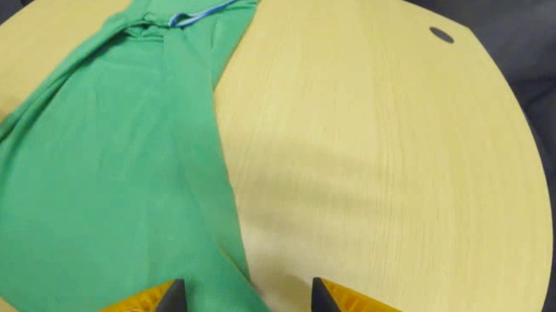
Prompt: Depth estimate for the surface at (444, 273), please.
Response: about 166 millimeters

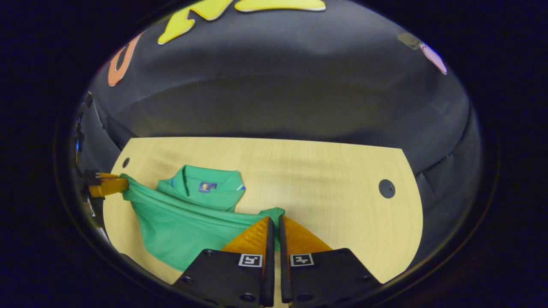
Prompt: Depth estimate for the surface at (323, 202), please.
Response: about 225 millimeters

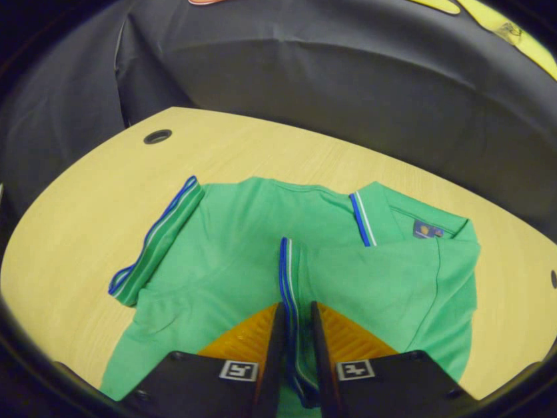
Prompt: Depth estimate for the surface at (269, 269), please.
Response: about 162 millimeters

